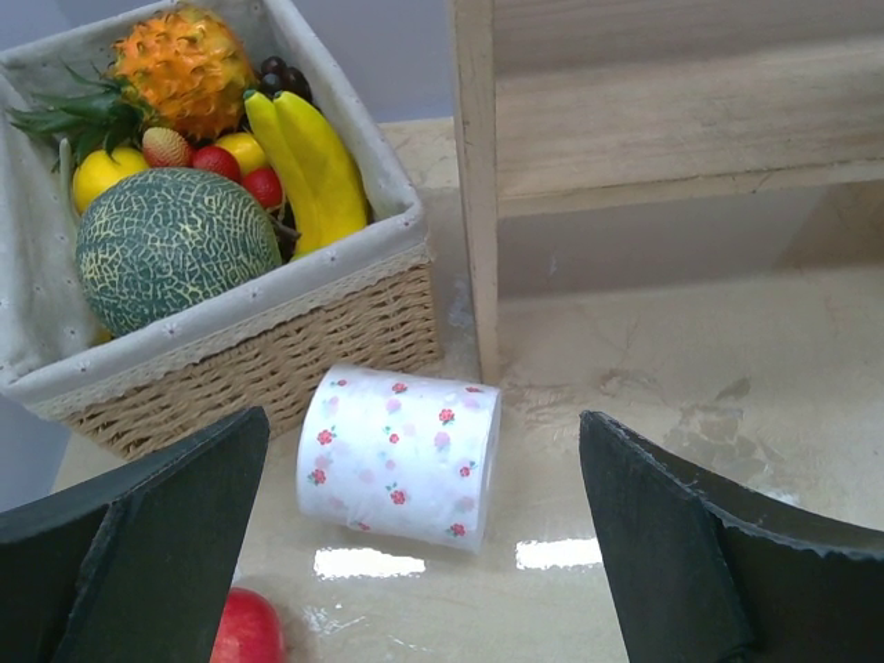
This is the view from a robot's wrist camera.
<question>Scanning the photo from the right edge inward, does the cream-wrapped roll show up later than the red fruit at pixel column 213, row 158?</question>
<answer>no</answer>
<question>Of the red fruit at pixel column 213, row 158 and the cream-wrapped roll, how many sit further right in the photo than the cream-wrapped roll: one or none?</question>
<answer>none</answer>
